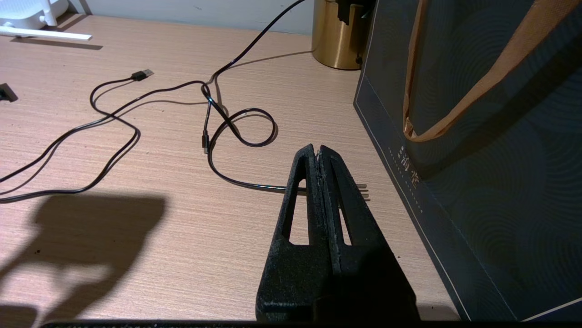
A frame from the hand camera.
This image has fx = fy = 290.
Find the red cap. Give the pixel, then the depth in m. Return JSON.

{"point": null, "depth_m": null}

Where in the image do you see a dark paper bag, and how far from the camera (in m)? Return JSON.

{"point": [478, 136], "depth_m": 0.22}

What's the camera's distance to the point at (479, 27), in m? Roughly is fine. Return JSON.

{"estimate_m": 0.20}

